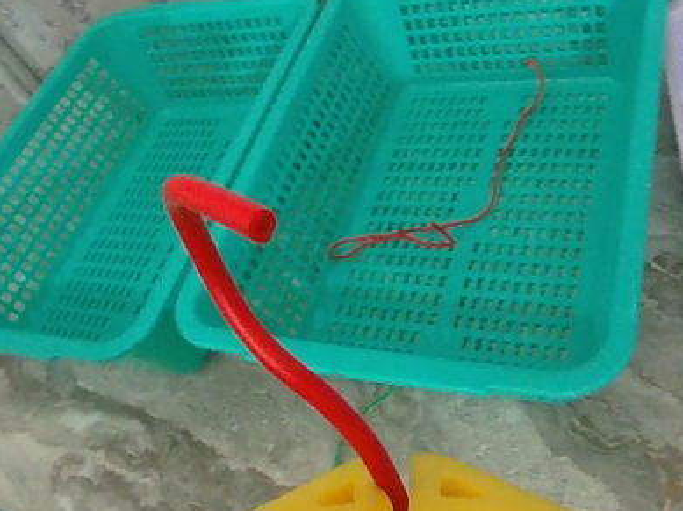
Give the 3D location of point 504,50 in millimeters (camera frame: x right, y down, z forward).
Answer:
(136, -171, 556)

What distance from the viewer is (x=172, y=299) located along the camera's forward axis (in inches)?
17.09

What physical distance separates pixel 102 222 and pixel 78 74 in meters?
0.14

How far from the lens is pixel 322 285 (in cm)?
51.3

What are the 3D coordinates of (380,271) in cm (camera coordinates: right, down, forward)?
(2.9, 1.1, 50.9)

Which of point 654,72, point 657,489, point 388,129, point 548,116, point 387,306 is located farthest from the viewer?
point 388,129

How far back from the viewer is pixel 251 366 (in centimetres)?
50.8

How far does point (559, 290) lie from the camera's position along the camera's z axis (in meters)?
0.45

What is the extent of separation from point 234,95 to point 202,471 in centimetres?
37.3

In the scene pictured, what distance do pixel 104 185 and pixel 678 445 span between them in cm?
55.2

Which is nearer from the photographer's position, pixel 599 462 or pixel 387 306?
pixel 599 462

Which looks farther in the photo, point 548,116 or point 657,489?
point 548,116

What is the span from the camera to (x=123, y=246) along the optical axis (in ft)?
2.07

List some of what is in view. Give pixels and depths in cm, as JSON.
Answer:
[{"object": "teal basket", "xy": [532, 6], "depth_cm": 51.9}]

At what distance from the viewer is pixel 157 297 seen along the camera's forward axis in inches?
16.94

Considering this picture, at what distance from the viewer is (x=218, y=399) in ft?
1.65

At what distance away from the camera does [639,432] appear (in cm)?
38.0

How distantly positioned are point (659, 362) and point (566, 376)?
12.7cm
